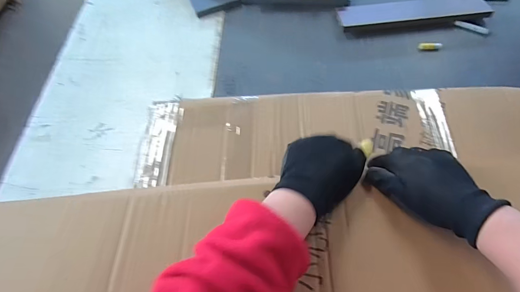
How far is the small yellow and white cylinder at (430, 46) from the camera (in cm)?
72.4
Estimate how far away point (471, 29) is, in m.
0.758
